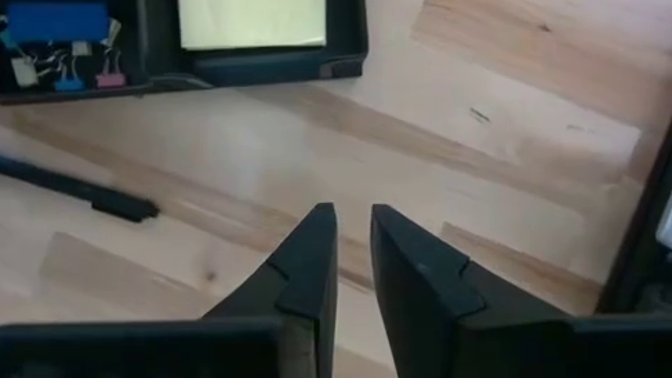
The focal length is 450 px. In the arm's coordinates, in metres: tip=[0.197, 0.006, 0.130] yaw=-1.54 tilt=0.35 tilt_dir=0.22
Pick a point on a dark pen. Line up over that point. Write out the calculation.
Dark pen: pixel (40, 180)
Where the gripper would land: (357, 176)
Gap right in the picture ≈ -0.182 m
Gap up in the picture ≈ -0.003 m
Picture right, in the arm's axes = (cos(yaw), sin(yaw)) = (cos(-1.54), sin(-1.54)) = (0.031, -1.000)
Picture up, in the arm's axes = (-sin(yaw), cos(yaw)) = (1.000, 0.031)
Move = gap right × picture right + gap up × picture up = -0.182 × (0.031, -1.000) + (-0.003) × (1.000, 0.031) = (-0.009, 0.182) m
Goal = tip + move = (0.197, 0.006) + (-0.009, 0.182) = (0.188, 0.188) m
Distance to move = √((-0.009)² + 0.182²) = 0.182 m
Already lined up (within 0.02 m)? 0.182 ≥ 0.02, so no
